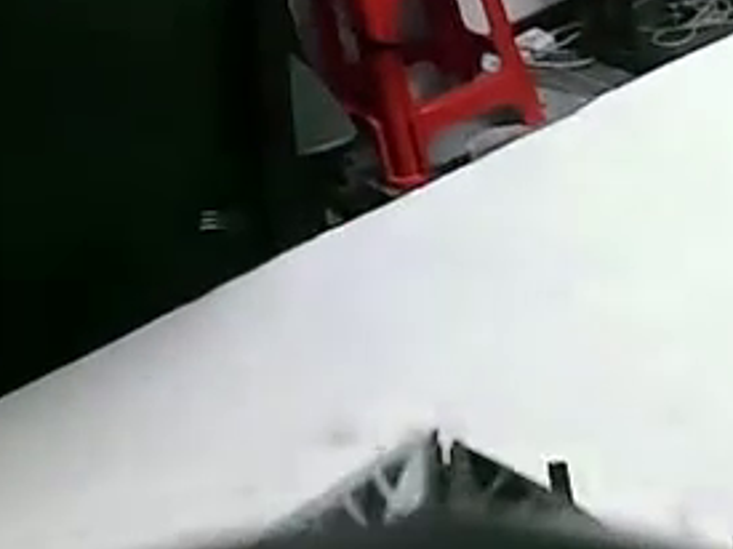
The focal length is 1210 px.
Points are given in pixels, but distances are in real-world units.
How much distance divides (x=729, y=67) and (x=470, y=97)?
147.7 cm

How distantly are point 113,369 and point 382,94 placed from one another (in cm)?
152.4

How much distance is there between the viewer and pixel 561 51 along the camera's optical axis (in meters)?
2.23

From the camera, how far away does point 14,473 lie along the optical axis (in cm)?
41.2

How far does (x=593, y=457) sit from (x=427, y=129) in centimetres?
163.1

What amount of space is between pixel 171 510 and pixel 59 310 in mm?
212

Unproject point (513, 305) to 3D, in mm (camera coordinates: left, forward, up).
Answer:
(-51, 417, -11)

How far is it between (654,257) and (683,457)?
9.7 cm

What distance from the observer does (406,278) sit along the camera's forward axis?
0.45 meters

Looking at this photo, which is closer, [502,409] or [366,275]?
[502,409]

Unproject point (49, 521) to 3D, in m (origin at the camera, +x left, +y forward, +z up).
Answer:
(0.097, 0.390, -0.076)

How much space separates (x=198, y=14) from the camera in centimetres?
54.2

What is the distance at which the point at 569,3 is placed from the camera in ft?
7.81

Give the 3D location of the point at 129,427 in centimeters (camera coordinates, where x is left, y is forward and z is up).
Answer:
(7.8, 41.7, -5.1)

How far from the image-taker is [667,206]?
1.448 feet

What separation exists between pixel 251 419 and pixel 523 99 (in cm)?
168.7

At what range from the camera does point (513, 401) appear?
1.244ft

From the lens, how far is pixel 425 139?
196.7 centimetres

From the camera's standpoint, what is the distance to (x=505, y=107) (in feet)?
6.66
